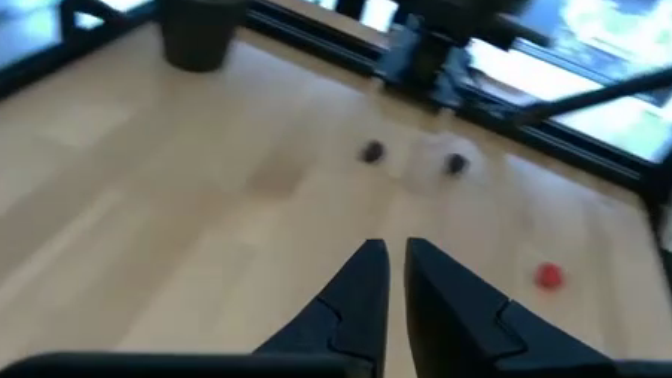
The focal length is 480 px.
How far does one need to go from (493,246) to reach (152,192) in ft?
1.138

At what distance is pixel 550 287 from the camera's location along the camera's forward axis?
1.600ft

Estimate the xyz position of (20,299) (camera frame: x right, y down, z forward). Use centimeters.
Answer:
(-21.6, 7.6, 33.4)

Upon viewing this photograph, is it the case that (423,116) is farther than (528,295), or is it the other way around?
(423,116)

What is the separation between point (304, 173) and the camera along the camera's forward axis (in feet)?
1.687

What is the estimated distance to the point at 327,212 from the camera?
1.574 feet

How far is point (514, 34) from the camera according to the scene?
2.873ft

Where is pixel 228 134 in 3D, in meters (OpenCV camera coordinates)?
(-0.116, -0.059, 0.525)

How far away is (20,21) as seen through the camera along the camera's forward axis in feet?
6.834

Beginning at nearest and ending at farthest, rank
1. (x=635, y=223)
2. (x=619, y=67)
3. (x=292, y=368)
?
(x=292, y=368) → (x=635, y=223) → (x=619, y=67)

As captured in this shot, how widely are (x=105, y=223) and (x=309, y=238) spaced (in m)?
0.173

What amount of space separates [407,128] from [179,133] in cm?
28.9

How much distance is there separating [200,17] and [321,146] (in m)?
0.196

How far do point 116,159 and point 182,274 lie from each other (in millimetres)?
143

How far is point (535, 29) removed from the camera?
87.1 centimetres

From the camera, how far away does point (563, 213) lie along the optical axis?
0.592 m

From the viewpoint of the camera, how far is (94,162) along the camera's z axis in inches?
17.41

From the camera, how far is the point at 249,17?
708 mm

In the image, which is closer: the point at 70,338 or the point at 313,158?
the point at 70,338

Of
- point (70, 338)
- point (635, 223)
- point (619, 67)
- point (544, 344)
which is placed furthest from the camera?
point (619, 67)

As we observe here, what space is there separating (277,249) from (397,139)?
25.0 cm

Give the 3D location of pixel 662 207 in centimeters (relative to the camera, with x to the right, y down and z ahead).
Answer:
(44.4, 2.5, 64.2)

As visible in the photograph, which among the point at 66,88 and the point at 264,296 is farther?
the point at 66,88
